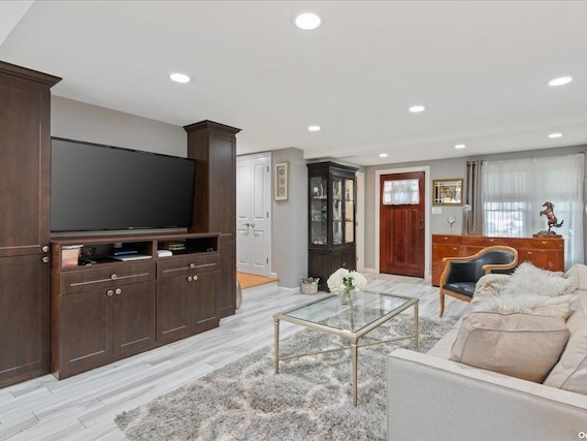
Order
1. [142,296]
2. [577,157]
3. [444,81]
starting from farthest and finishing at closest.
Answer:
[577,157]
[142,296]
[444,81]

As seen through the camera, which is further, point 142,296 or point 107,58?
point 142,296

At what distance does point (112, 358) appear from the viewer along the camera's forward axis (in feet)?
8.77

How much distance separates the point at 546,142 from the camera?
13.6ft

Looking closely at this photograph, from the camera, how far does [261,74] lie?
2.38m

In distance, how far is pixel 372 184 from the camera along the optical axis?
21.0ft

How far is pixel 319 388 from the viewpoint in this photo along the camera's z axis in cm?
216

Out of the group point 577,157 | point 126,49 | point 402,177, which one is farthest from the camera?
point 402,177

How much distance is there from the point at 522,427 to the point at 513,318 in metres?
0.37

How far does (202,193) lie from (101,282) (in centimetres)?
146

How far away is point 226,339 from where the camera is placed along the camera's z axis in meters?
3.14

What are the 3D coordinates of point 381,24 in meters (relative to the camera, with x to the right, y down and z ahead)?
(0.48, -1.07, 1.71)

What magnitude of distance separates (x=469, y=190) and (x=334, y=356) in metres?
3.95

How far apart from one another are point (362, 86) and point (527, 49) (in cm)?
110

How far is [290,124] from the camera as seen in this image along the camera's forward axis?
3.69m

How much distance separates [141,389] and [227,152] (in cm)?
258

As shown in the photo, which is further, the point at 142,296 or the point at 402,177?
the point at 402,177

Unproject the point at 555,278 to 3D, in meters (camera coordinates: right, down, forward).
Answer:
(1.84, 0.41, 2.16)

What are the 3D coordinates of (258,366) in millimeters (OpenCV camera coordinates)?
(-272, 1142, 2510)

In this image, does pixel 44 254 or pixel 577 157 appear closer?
pixel 44 254

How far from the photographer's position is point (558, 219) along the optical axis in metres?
4.47

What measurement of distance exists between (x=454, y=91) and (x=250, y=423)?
2.88m

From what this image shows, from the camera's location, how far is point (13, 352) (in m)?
2.38
